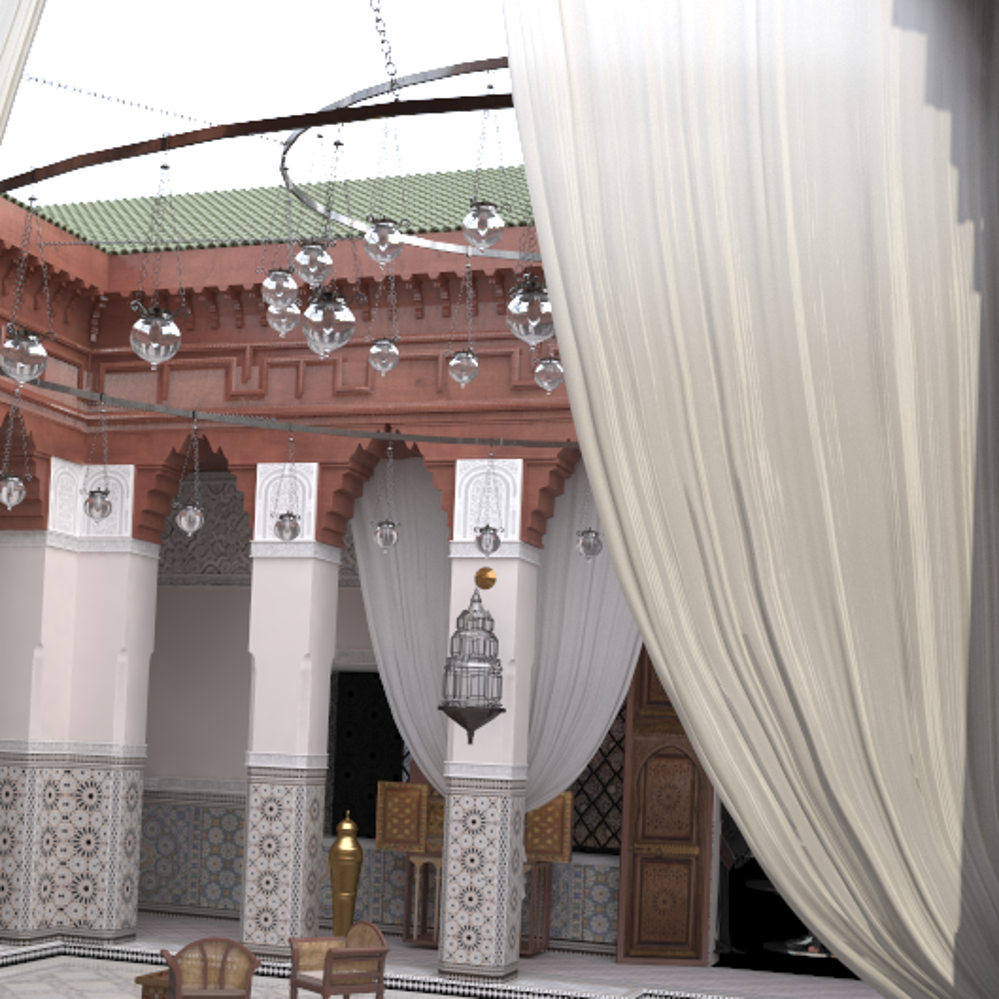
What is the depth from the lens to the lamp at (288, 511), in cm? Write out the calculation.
Opposite edges: (287, 435), (287, 543)
Actual span parallel to the image plane ≈ 32.5 cm
Span in pixels = 543 - 435 = 108 px
Focal length ≈ 1670 px
Distance from the camera = focal length * actual span / span in pixels = 1670 * 32.5 / 108 = 502.5 cm
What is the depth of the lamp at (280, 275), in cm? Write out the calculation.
Opposite edges: (286, 187), (291, 329)
Actual span parallel to the image plane ≈ 33.2 cm
Span in pixels = sqrt((291 - 286)^2 + (329 - 187)^2) = 142 px
Distance from the camera = focal length * actual span / span in pixels = 1670 * 33.2 / 142 = 390.5 cm
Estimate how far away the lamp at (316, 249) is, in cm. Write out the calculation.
Opposite edges: (333, 144), (323, 284)
Actual span parallel to the image plane ≈ 29.0 cm
Span in pixels = sqrt((333 - 323)^2 + (284 - 144)^2) = 140 px
Distance from the camera = focal length * actual span / span in pixels = 1670 * 29.0 / 140 = 345.9 cm
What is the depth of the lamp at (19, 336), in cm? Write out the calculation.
Opposite edges: (33, 199), (1, 370)
Actual span parallel to the image plane ≈ 29.1 cm
Span in pixels = sqrt((33 - 1)^2 + (370 - 199)^2) = 174 px
Distance from the camera = focal length * actual span / span in pixels = 1670 * 29.1 / 174 = 279.3 cm
